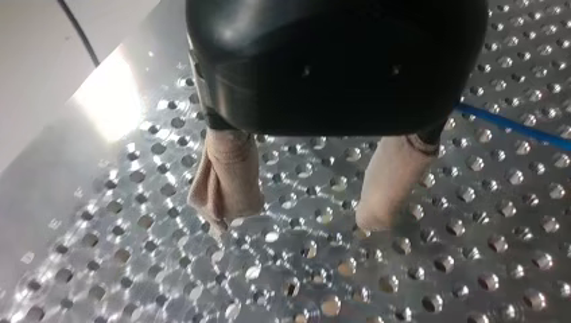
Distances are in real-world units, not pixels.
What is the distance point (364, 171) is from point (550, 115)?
11.1 centimetres

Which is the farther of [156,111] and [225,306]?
[156,111]

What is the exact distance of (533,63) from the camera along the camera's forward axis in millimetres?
249

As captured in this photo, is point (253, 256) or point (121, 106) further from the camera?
point (121, 106)

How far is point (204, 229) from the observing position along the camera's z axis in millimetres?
206

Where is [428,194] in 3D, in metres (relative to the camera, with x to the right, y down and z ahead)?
(0.070, 0.010, 0.208)

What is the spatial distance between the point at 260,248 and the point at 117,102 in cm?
12.9

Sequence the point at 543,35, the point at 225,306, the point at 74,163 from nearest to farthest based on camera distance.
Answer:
the point at 225,306
the point at 74,163
the point at 543,35

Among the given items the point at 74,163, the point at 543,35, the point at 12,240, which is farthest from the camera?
the point at 543,35

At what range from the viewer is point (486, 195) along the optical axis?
0.207 meters

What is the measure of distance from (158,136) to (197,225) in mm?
62

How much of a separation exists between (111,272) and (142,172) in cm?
5.5

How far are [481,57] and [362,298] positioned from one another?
16.8cm

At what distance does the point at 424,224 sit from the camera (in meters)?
0.200

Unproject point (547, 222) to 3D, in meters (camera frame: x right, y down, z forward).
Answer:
(0.124, 0.023, 0.198)

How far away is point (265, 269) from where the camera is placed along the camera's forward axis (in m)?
0.194

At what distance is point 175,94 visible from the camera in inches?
9.82

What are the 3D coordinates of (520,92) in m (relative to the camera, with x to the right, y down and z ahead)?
(0.134, -0.048, 0.238)

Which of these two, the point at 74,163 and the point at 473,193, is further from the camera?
the point at 74,163

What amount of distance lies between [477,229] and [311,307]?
88 millimetres

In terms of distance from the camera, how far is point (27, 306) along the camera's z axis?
19.1 centimetres

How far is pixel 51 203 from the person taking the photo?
21.6 cm

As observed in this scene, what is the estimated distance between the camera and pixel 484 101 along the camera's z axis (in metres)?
0.236
